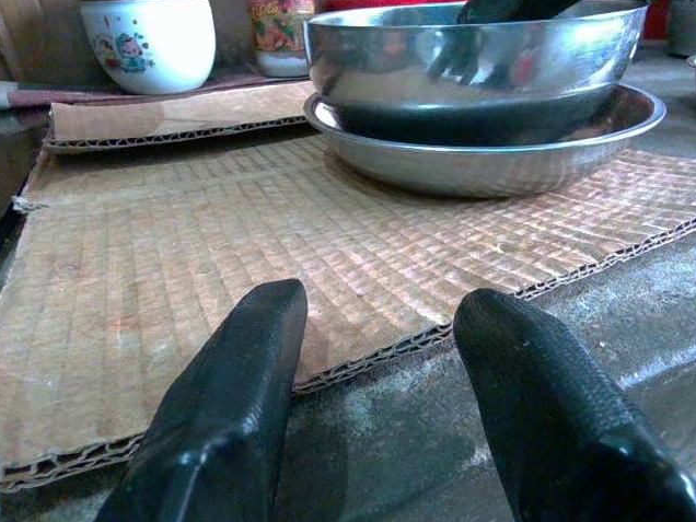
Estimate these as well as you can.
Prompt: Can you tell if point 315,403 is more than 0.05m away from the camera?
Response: Yes

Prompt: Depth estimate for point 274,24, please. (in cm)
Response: It's 47.9cm away.

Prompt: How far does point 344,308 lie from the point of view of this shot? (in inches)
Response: The depth is 4.9in.

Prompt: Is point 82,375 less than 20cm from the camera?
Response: Yes

